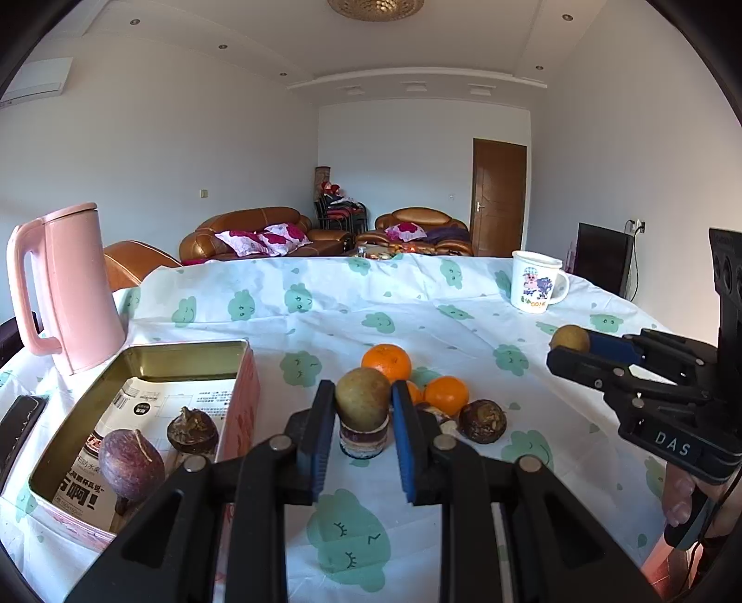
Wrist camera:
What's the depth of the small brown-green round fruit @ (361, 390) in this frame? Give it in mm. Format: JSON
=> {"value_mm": 106}
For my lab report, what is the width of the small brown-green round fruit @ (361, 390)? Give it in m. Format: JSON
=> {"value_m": 0.021}
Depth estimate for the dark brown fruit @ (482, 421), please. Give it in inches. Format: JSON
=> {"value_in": 7.5}
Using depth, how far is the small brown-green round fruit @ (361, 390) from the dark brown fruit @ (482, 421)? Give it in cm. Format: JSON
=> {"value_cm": 13.4}
